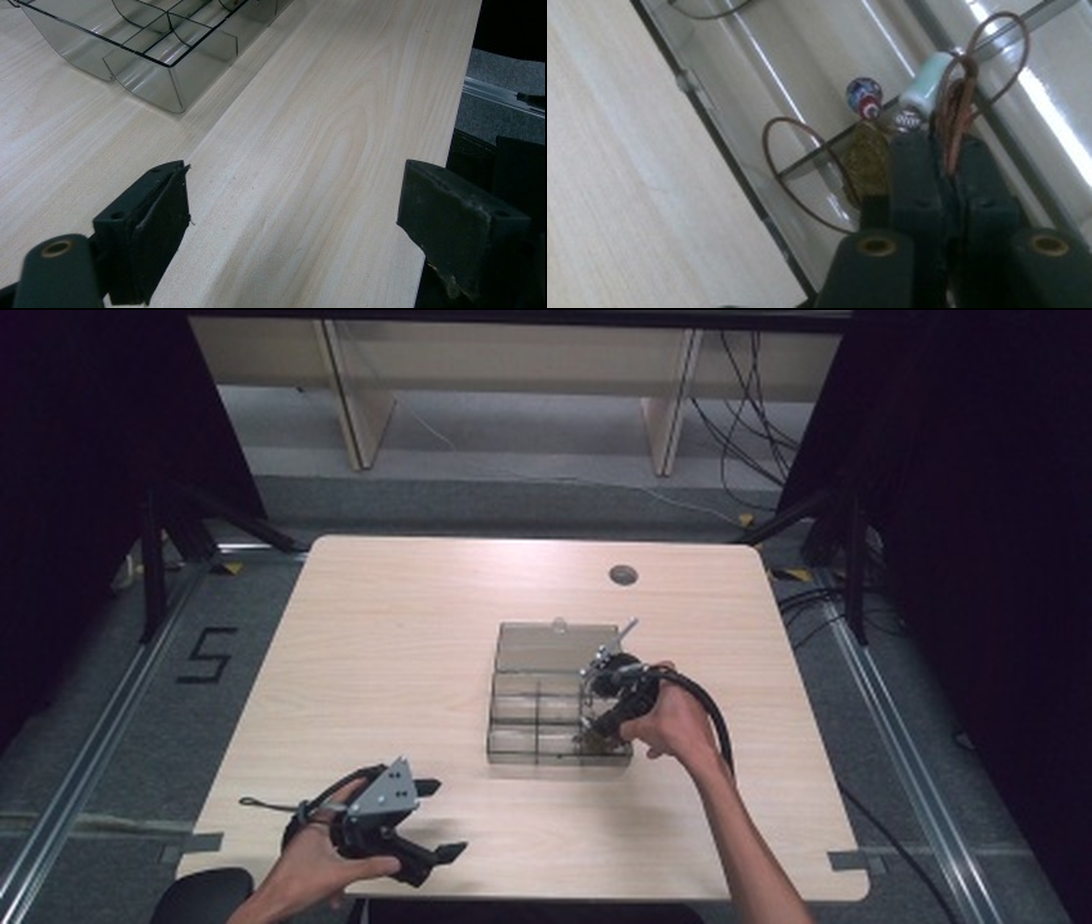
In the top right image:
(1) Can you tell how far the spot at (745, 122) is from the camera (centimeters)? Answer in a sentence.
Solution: Seen from the camera, the spot at (745, 122) lies at a depth of 15.9 centimetres.
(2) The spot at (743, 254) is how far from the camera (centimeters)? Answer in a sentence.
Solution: The scene depth at the spot at (743, 254) is 15.8 centimetres.
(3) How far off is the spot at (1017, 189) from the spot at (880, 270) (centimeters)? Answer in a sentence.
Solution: The distance separating the spot at (880, 270) and the spot at (1017, 189) is roughly 9.1 centimetres.
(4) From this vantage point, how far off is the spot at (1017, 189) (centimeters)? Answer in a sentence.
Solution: Measured from the camera, the spot at (1017, 189) is 14.0 centimetres away.
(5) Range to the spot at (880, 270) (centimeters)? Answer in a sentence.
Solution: Seen from the camera, the spot at (880, 270) lies at a depth of 6.6 centimetres.
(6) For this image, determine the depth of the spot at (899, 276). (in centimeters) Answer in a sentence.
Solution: The spot at (899, 276) has a depth from the camera of 6.4 centimetres.
